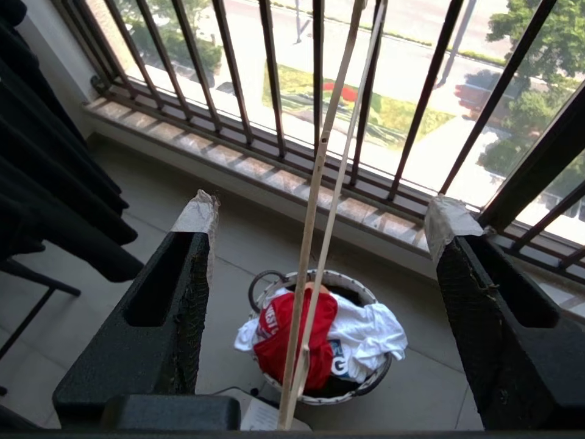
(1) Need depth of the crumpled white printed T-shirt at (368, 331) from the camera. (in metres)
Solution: Its depth is about 1.01 metres.
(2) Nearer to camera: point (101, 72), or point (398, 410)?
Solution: Point (398, 410) sits closer.
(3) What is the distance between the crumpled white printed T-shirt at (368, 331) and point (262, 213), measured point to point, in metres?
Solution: My estimate is 0.71 metres.
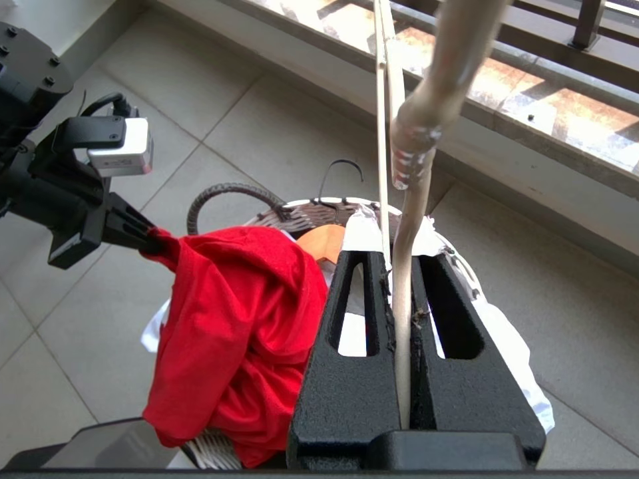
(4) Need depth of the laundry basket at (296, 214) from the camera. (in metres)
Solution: Its depth is about 0.55 metres.
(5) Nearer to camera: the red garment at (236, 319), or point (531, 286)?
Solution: The red garment at (236, 319) sits closer.
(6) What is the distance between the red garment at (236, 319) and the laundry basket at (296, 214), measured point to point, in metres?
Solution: My estimate is 0.19 metres.
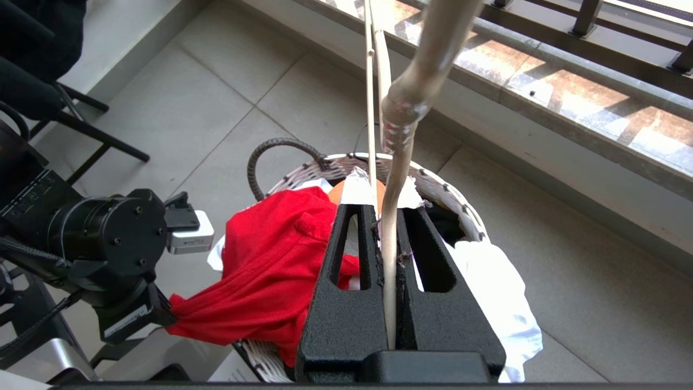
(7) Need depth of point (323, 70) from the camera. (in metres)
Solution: Its depth is about 1.04 metres.
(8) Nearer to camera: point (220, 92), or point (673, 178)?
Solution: Point (673, 178) sits closer.
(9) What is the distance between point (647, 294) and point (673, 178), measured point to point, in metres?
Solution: My estimate is 0.28 metres.
